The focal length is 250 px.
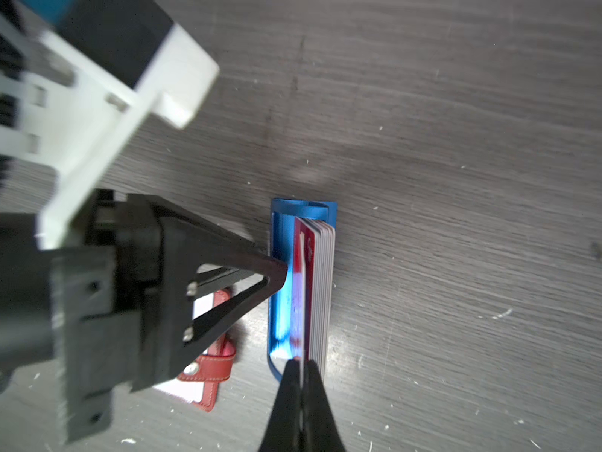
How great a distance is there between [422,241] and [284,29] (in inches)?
6.13

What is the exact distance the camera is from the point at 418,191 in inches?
6.23

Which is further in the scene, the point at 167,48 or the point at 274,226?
the point at 274,226

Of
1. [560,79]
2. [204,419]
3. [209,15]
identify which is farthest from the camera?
[204,419]

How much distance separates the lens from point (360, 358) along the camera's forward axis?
18.2cm

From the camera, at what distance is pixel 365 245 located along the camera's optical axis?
0.557ft

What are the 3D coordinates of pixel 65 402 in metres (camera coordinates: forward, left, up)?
(0.084, 0.077, -0.054)

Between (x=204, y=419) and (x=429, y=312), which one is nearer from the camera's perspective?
(x=429, y=312)

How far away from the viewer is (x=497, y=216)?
150 mm

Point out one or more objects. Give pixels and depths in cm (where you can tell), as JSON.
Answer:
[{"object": "white card", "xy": [302, 293]}, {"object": "blue rack", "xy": [277, 309], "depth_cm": 16.6}]

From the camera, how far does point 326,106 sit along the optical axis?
0.536 feet

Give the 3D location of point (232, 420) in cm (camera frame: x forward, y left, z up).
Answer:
(21.5, 5.8, -15.4)

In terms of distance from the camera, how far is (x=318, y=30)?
0.521ft

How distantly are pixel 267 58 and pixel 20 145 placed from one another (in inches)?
5.22

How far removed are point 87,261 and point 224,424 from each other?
0.200 m

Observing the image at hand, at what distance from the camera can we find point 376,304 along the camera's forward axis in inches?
6.84

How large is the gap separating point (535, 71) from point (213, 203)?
212 millimetres

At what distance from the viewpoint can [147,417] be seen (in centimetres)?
23.6
